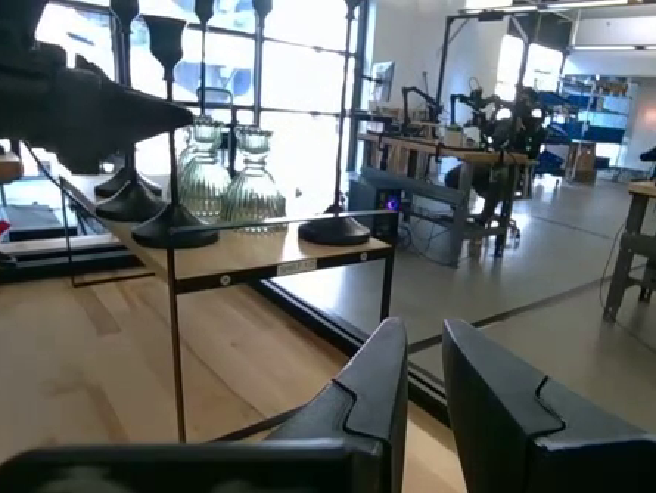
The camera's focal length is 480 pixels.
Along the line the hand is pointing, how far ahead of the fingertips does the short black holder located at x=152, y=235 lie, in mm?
270 millimeters
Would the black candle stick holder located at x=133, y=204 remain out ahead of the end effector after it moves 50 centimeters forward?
no
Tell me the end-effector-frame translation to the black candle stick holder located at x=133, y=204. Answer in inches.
9.8 inches to the left / 2.0 inches down / 13.4 inches forward
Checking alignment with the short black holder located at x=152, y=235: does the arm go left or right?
left
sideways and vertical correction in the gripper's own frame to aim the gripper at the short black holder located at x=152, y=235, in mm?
200 millimeters to the left / 58 millimeters down
